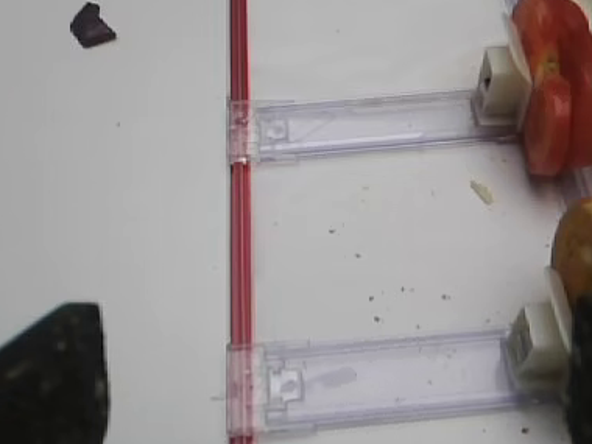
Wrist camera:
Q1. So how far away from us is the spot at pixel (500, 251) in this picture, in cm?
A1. 35.9 centimeters or so.

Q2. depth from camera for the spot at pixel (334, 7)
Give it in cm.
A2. Approximately 44.3 centimeters.

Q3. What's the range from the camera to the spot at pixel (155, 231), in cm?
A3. It's roughly 37.4 centimeters from the lens.

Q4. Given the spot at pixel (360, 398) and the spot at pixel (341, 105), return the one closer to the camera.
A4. The spot at pixel (360, 398) is nearer.

